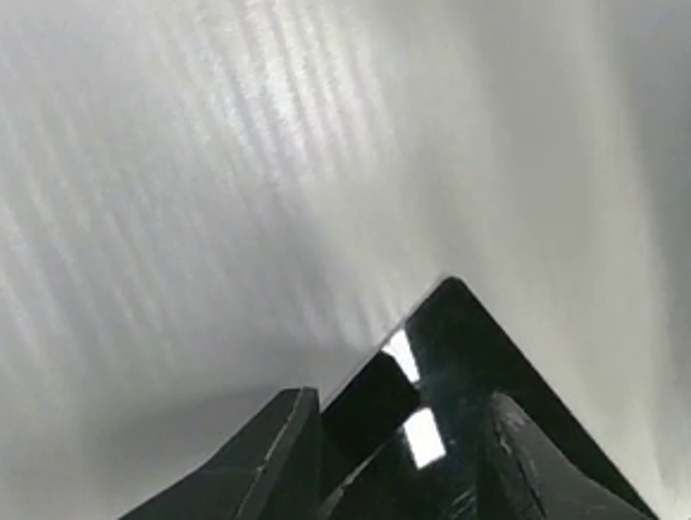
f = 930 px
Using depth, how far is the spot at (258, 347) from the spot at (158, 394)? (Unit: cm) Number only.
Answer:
1.7
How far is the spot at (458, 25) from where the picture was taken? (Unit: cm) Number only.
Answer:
15.7
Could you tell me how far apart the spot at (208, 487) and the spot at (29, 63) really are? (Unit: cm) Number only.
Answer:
6.6
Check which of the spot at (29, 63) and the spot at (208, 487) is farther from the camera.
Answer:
spot at (29, 63)
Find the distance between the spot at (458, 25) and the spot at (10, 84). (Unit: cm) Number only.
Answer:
7.2
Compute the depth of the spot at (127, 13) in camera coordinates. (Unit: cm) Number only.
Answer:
13.5
